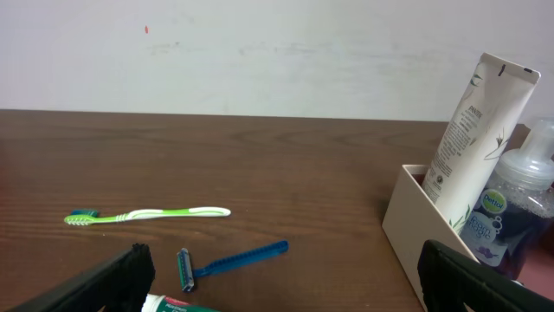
To have my jaws aim straight at the blue razor located at (231, 263), which way in my camera view: up or down? Tell me briefly. Head down to aim at the blue razor located at (231, 263).
How far are the fingers' ends from the toothbrush located at (83, 217)? Use centimetres. Tell me briefly. 33.1 centimetres from the fingertips.
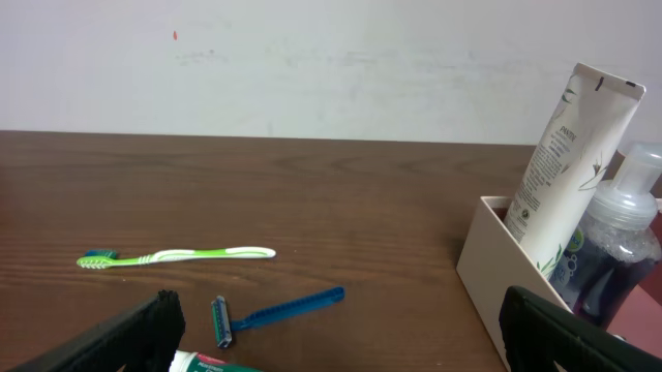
How far are the fingers' ends from the blue razor located at (311, 303)? Use centimetres. Tell me briefly. 22.0 centimetres from the fingertips.
